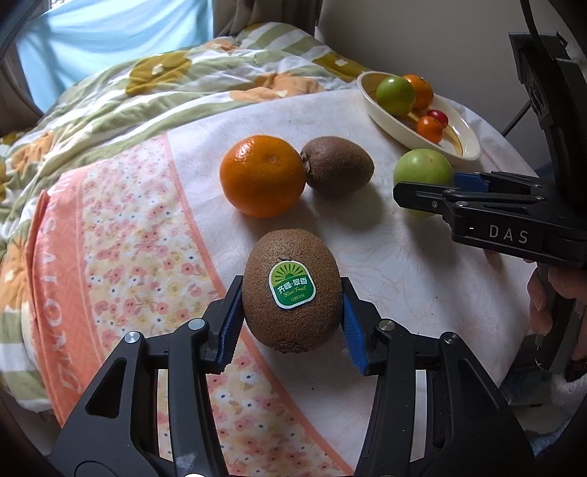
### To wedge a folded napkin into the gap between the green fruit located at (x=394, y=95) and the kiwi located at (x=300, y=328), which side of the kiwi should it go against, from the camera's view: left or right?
right

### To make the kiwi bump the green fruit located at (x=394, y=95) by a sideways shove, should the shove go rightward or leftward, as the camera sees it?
rightward

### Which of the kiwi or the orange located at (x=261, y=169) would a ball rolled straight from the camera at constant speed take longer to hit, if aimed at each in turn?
the orange

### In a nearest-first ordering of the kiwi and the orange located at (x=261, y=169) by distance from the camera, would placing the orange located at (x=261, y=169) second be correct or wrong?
correct

